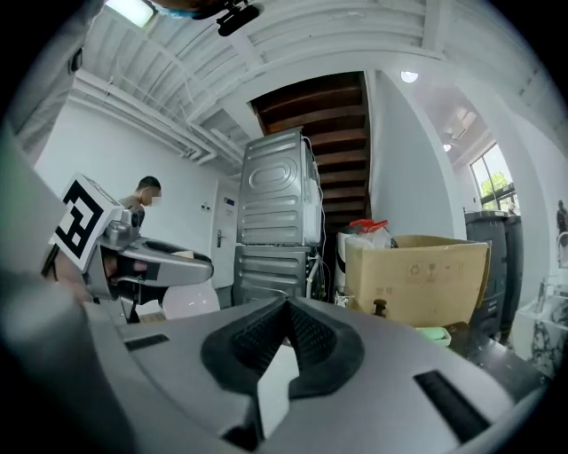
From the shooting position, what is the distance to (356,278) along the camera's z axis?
0.391 meters

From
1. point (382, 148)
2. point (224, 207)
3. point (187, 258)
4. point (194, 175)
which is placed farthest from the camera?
point (224, 207)

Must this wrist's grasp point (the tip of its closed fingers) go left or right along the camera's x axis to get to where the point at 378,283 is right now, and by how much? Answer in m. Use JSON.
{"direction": "right", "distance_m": 0.281}

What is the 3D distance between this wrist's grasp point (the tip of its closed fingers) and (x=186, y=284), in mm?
111

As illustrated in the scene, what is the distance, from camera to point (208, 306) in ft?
0.474

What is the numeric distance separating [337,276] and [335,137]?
1.560 meters

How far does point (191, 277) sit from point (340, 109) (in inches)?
72.95

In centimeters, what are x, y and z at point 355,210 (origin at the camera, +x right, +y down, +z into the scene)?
(111.5, -29.6, 203.9)

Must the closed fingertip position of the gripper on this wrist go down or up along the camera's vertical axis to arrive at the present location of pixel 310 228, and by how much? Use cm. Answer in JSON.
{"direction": "up", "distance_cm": 5.5}

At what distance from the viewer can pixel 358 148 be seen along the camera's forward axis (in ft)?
4.732

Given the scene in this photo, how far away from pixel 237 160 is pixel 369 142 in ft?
6.396

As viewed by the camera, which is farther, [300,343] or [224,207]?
[224,207]

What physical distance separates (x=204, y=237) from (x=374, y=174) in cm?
279.9

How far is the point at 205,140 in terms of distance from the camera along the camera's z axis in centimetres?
157.7

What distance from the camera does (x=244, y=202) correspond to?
35.26 inches

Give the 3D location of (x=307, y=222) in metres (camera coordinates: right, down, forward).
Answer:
(0.118, -0.038, 0.763)

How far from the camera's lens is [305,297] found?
680 millimetres

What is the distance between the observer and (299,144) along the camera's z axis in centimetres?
80.5

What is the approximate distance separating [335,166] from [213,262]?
252.2cm

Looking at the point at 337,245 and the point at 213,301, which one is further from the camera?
the point at 337,245

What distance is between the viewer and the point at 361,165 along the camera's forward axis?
154.8cm

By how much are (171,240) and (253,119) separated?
6.455ft

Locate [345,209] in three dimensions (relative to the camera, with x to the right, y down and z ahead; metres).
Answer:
(0.954, -0.309, 2.069)

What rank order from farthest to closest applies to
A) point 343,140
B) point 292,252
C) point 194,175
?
point 194,175, point 343,140, point 292,252

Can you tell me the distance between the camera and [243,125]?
140.7 cm

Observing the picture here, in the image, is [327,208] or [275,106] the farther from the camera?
[327,208]

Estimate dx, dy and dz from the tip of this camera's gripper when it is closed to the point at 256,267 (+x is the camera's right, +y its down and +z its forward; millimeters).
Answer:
(-180, 188, 696)
